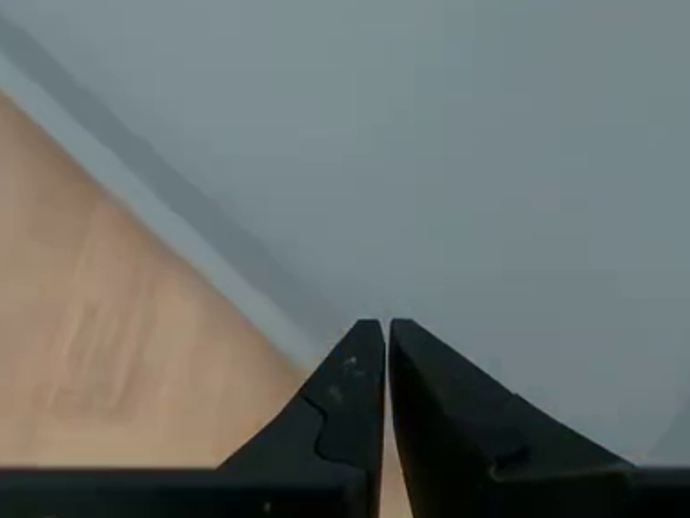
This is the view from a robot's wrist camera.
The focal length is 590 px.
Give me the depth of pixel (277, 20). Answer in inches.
about 9.0 inches

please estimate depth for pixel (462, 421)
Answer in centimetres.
about 6.8 centimetres

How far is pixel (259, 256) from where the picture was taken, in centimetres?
about 21.0 centimetres

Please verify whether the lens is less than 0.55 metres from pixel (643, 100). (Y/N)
Y

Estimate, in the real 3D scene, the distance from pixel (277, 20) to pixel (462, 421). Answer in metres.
about 0.200 metres

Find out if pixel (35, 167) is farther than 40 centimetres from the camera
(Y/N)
N

